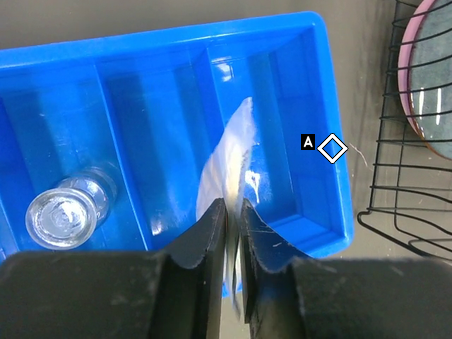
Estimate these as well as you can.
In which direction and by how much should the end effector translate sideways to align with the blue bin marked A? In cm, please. 8.3 cm right
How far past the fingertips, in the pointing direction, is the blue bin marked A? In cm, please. 8.0 cm
